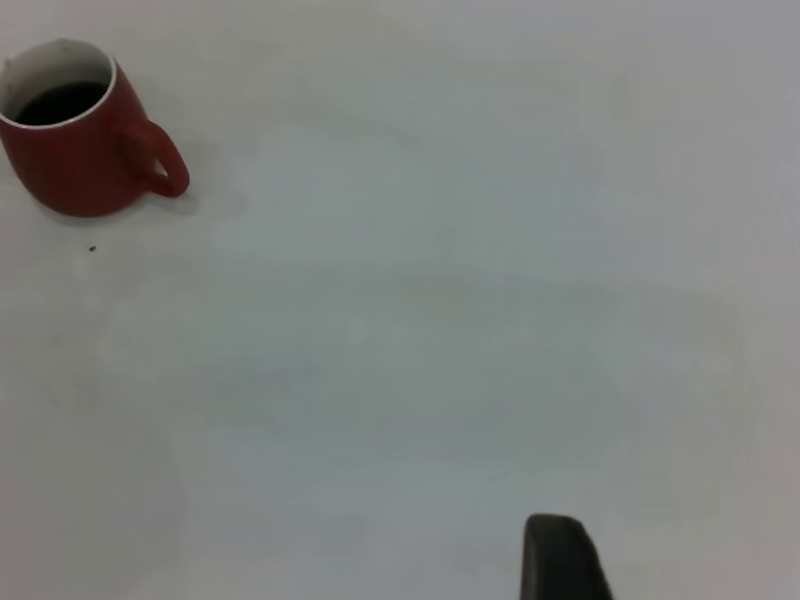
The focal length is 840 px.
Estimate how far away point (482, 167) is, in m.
0.543
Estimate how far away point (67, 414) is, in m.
0.459
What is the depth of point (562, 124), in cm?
56.1
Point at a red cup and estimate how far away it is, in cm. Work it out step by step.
Location: (68, 146)
Opposite edges: (17, 173), (139, 100)
Apparent span = sqrt((139 - 17)**2 + (173 - 100)**2) = 142 px
Real span ~ 8.1 cm
Distance from the camera = focal length * real span / apparent span = 840 * 8.1 / 142 = 47.9 cm
